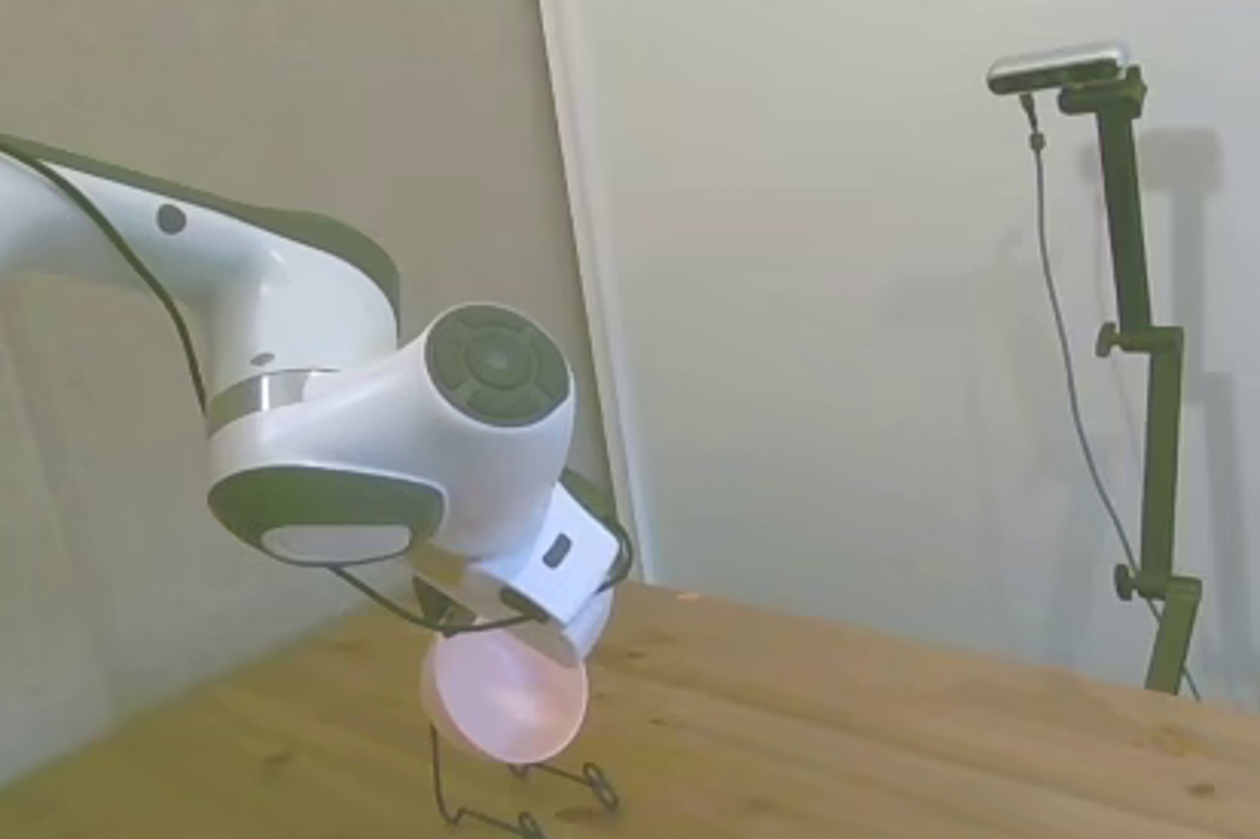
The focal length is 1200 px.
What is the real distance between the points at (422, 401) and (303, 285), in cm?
10.1
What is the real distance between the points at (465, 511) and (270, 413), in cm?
10.6
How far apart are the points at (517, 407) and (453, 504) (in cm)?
7.5
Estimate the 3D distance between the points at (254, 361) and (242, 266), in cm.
5.2
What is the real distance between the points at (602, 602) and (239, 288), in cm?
27.3
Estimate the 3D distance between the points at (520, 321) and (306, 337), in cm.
10.4
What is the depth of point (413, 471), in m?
0.57
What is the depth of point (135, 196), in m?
0.54
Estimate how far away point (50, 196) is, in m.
0.51
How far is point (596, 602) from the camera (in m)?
0.71
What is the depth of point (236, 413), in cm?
56.3
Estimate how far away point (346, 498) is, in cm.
55.6
